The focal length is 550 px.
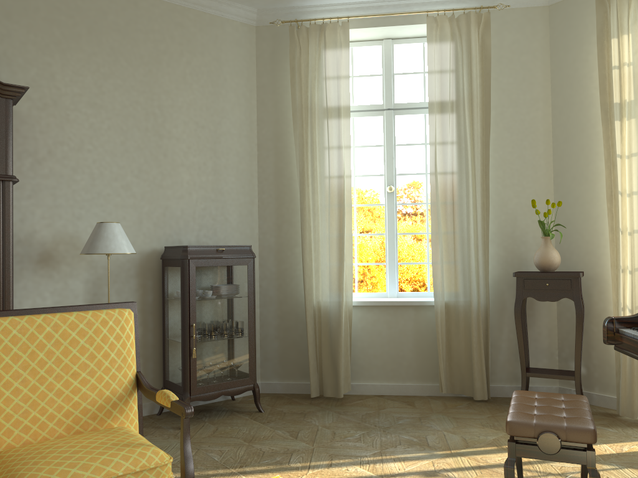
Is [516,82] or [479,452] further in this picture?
[516,82]

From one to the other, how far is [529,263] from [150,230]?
10.9 feet

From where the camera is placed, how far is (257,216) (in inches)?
206

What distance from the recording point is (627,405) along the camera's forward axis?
4.22 meters

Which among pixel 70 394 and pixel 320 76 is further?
pixel 320 76

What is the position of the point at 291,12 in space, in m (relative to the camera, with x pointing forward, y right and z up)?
(5.18, -0.25, 2.12)

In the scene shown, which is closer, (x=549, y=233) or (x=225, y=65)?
(x=549, y=233)

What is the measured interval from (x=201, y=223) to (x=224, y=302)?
86 centimetres

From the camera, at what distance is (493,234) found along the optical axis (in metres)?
4.97

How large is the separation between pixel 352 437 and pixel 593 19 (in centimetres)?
391

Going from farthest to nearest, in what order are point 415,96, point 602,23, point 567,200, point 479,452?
1. point 415,96
2. point 567,200
3. point 602,23
4. point 479,452

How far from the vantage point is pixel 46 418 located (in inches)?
91.0

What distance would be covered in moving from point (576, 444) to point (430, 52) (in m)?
3.59

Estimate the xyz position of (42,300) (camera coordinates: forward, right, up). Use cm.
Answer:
(409, -205, -46)

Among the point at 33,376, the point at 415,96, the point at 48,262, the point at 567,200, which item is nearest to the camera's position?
the point at 33,376

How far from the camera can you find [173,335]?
4.37 m

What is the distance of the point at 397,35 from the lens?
5.34 metres

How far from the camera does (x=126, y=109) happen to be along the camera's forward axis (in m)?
4.51

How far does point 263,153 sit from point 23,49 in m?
2.11

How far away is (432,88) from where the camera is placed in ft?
16.0

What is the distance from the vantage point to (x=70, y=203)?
423 centimetres

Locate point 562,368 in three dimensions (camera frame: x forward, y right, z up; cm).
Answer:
(483, 213, -114)

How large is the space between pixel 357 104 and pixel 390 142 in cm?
51
